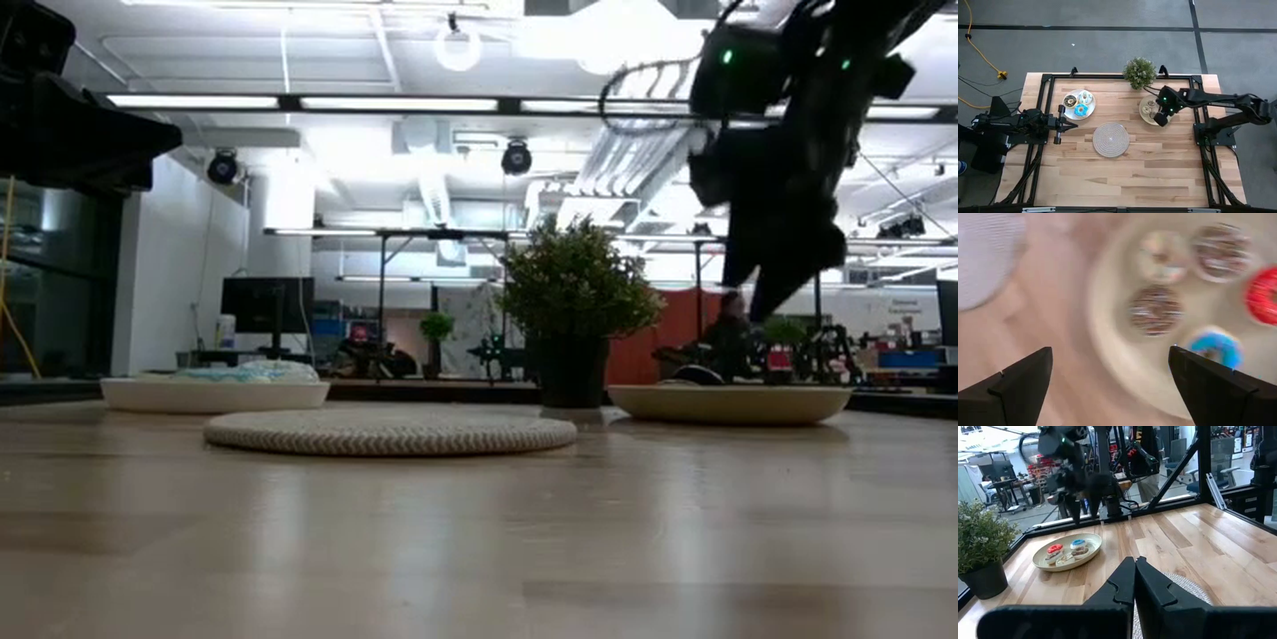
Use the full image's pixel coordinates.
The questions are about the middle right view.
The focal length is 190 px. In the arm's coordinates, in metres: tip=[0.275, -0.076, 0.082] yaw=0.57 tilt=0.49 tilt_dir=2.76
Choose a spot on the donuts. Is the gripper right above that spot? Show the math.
Donuts: pixel (1155, 309)
Spot straight below the gripper: (1134, 341)
Offset right in the image ≈ 0.022 m
Offset up in the image ≈ 0.033 m
Image right, in the arm's axes = (cos(yaw), sin(yaw)) = (cos(0.57), sin(0.57)) = (0.842, 0.540)
Image up, in the arm's axes = (-sin(yaw), cos(yaw)) = (-0.540, 0.842)
Move = offset right × image right + offset up × image up = 0.022 × (0.842, 0.540) + 0.033 × (-0.540, 0.842) = (0.001, 0.040) m
Goal = tip + move = (0.275, -0.076) + (0.001, 0.040) = (0.276, -0.036) m
Length of the move = √(0.001² + 0.040²) = 0.040 m
Lined up (within 0.02 m)? 0.040 ≥ 0.02, so no
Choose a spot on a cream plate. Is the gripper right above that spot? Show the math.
Cream plate: pixel (1112, 335)
Spot straight below the gripper: (1134, 341)
Offset right in the image ≈ -0.020 m
Offset up in the image ≈ 0.007 m
Image right, in the arm's axes = (cos(yaw), sin(yaw)) = (cos(0.57), sin(0.57)) = (0.842, 0.540)
Image up, in the arm's axes = (-sin(yaw), cos(yaw)) = (-0.540, 0.842)
Move = offset right × image right + offset up × image up = -0.020 × (0.842, 0.540) + 0.007 × (-0.540, 0.842) = (-0.021, -0.005) m
Goal = tip + move = (0.275, -0.076) + (-0.021, -0.005) = (0.254, -0.081) m
Length of the move = √((-0.021)² + (-0.005)²) = 0.022 m
Lined up (within 0.02 m)? 0.022 ≥ 0.02, so no
